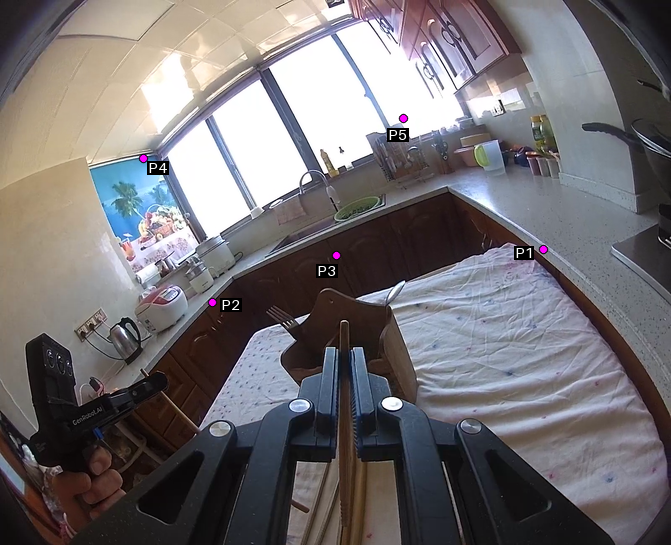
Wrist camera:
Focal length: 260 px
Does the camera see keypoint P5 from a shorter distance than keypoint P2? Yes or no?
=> no
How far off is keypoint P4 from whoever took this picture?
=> roughly 1.71 meters
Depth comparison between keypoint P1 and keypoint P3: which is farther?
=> keypoint P3
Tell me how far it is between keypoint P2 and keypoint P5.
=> roughly 1.87 meters
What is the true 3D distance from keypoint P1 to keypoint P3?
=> roughly 1.14 meters
